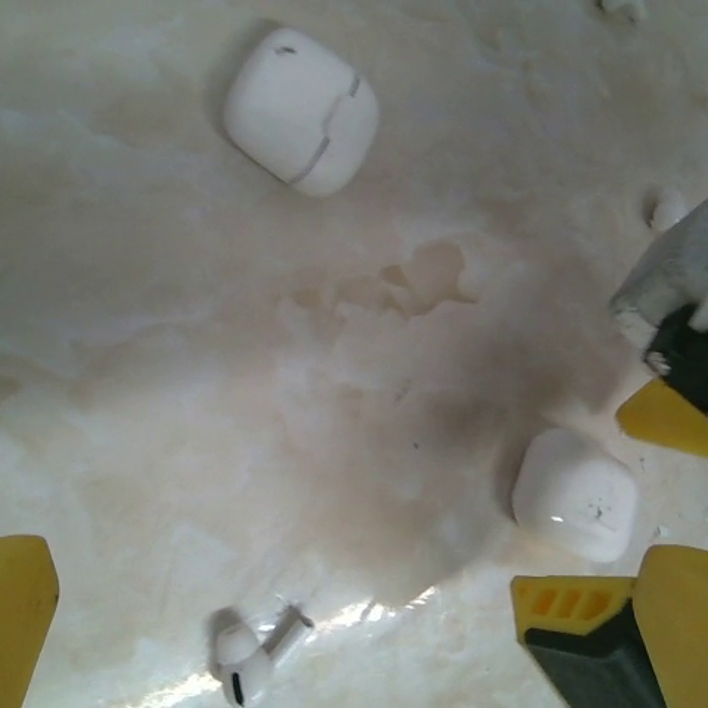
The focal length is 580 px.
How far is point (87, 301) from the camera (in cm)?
16.5
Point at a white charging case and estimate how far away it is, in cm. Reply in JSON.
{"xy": [300, 111], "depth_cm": 17.5}
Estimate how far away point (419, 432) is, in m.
0.216
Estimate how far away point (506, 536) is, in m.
0.233
